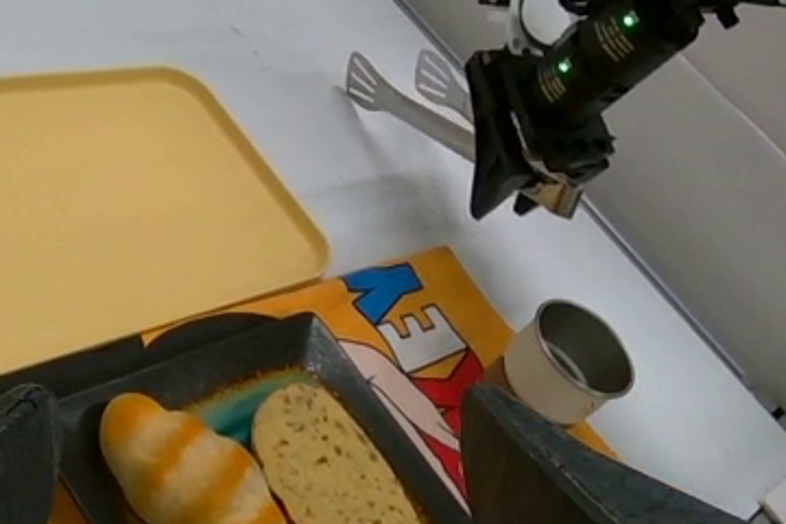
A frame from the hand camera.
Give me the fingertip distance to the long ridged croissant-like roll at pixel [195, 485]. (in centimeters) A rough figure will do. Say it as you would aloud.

Twenty-seven centimetres.

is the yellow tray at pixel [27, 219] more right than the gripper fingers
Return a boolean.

False

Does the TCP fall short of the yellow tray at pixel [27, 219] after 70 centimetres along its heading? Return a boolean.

False

